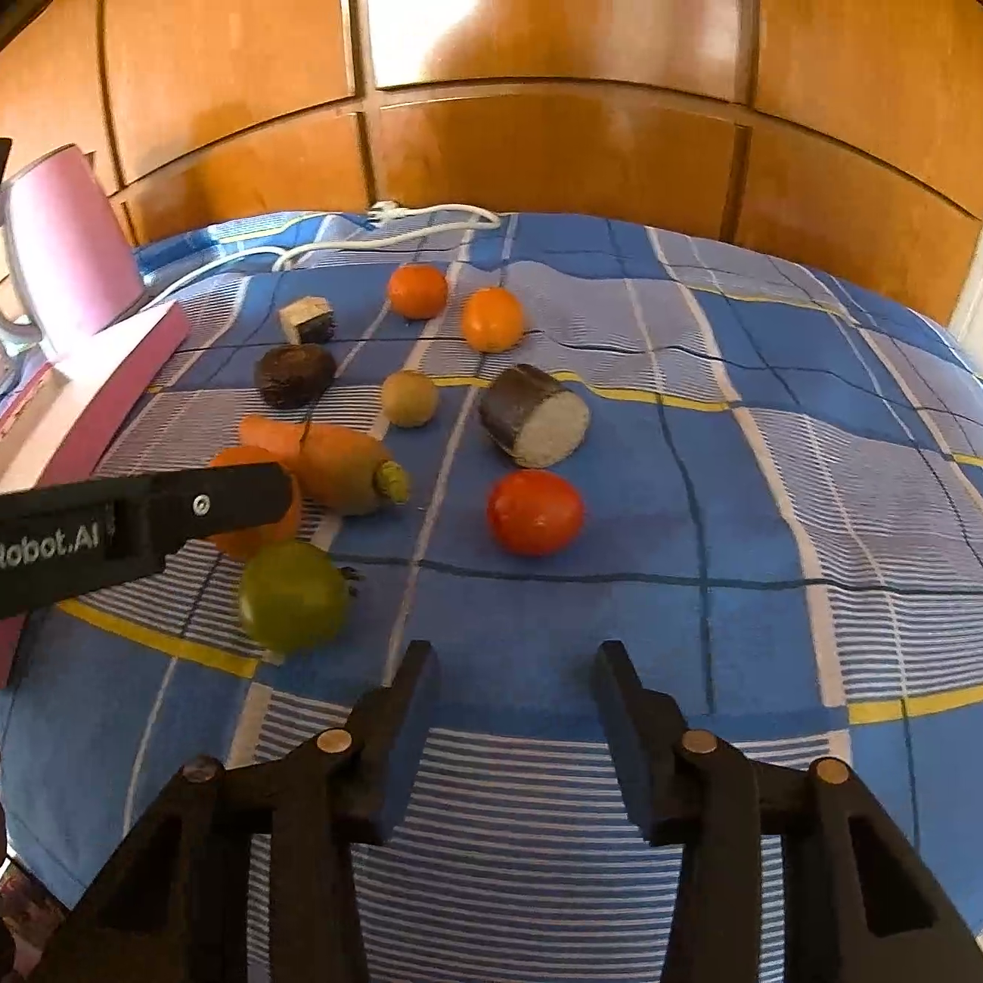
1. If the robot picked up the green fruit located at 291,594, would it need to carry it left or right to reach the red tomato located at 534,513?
right
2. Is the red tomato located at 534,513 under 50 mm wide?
Yes.
